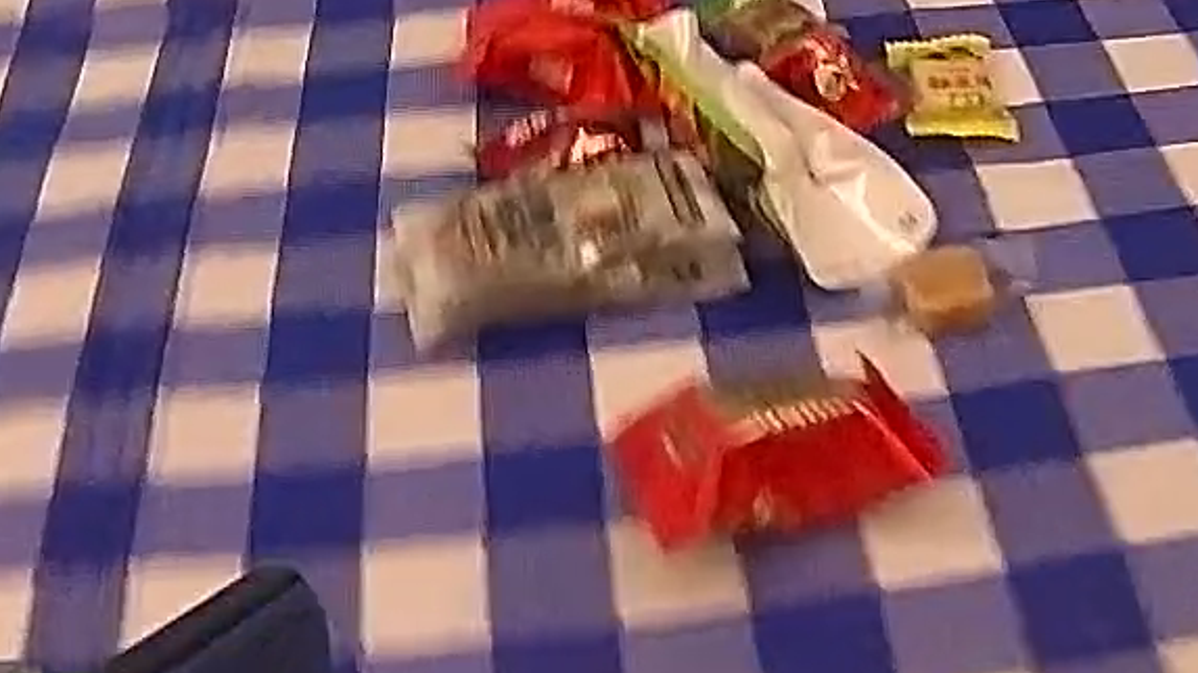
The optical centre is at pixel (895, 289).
1. Determine the 3D coordinates of the small red sweet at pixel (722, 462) in the camera frame, defined as x forward, y left, z up, and express them in m.
[0.327, 0.023, -0.054]
